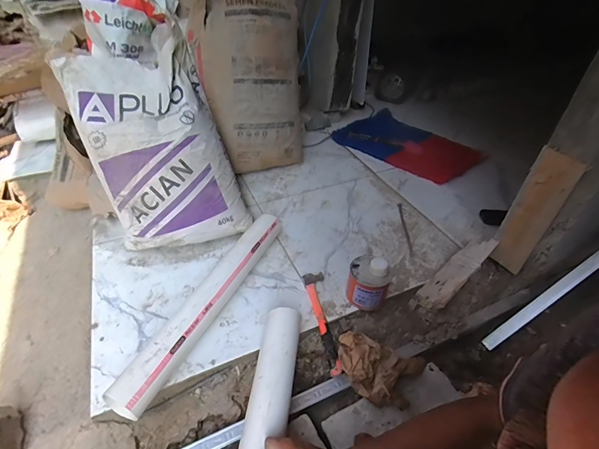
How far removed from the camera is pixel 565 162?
0.714 metres

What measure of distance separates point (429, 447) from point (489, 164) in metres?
1.100

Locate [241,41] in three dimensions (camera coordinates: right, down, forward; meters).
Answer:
(-0.183, -0.576, 1.048)

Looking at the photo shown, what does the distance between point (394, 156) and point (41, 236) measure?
129.6 cm

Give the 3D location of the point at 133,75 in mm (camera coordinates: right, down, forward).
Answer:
(-423, -382, 851)

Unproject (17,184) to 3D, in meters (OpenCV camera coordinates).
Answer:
(-1.045, -0.149, 1.237)

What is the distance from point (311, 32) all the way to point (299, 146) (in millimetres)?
454

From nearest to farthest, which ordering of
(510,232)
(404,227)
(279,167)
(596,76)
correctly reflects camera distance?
(596,76), (510,232), (404,227), (279,167)

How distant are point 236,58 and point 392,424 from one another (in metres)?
1.075

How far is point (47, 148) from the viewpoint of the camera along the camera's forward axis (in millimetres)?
1340

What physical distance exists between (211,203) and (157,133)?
21.2 cm

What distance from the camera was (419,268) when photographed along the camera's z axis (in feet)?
3.013

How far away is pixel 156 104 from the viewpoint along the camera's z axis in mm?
836

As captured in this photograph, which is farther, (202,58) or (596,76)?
(202,58)

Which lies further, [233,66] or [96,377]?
[233,66]

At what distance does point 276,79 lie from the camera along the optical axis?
1.106 metres

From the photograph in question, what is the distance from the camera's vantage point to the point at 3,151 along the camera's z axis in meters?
1.485

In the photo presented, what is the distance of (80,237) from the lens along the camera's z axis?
100.6 cm

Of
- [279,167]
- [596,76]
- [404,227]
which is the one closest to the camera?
[596,76]

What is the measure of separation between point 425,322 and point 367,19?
124.0 cm

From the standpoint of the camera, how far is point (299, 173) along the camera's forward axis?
1.233 meters

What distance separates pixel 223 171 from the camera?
2.968 ft
